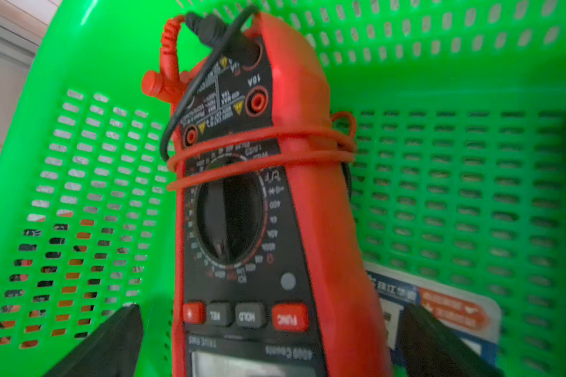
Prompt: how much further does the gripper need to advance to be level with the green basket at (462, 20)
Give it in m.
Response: 0.061 meters ahead.

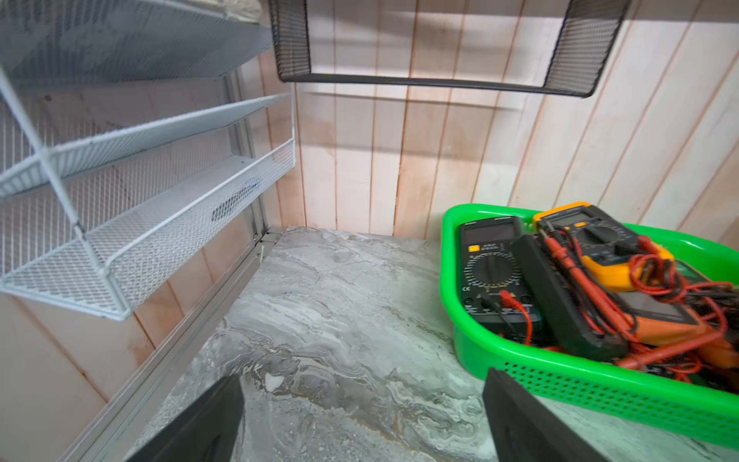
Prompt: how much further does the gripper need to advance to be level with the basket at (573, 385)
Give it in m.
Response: 0.090 meters ahead.

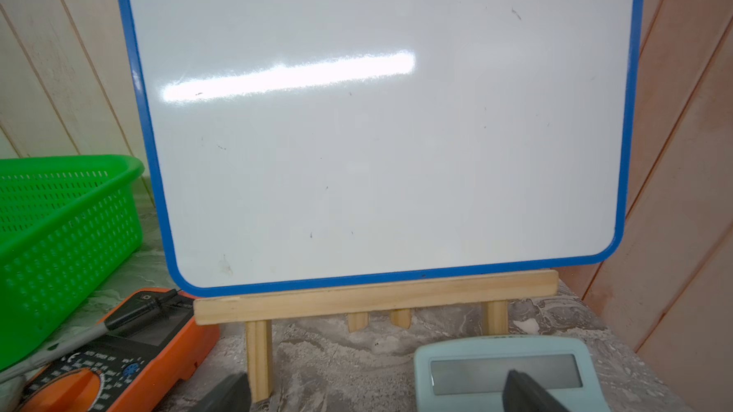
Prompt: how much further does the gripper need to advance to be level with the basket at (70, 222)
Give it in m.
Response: 0.165 meters ahead.

